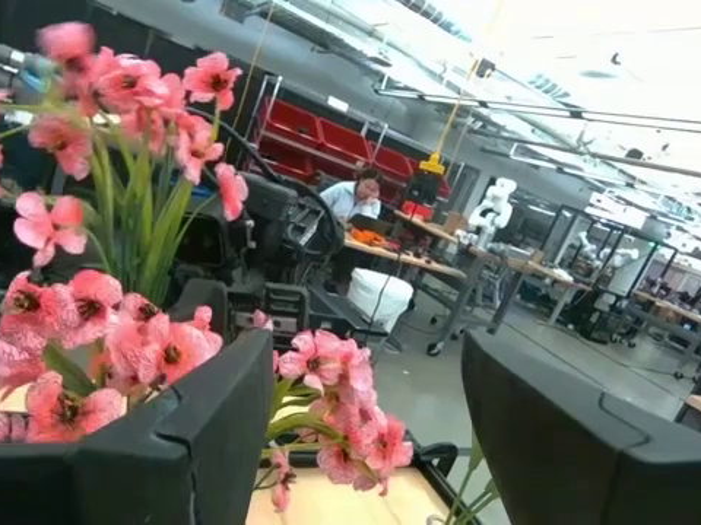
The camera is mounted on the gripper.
**Question:** The point at 552,197 is how far from the camera? Round it. Tell me briefly.
**Answer:** Depth: 5.5 metres.

**Question:** The point at 660,253 closer than 7 metres to the lens?
**Answer:** yes

**Question:** How far apart are the point at 660,253 and the point at 552,197 in real space, point to point? Round it. Tell me briefly.
**Answer:** It's about 1.2 metres.

**Question:** How far off is the point at 403,70 from whoever took this picture? Round it. Tell me briefly.
**Answer:** Close to 5.0 metres.

**Question:** Give me the depth of the point at 332,181. Round it. Tell me briefly.
**Answer:** It's 4.3 metres away.

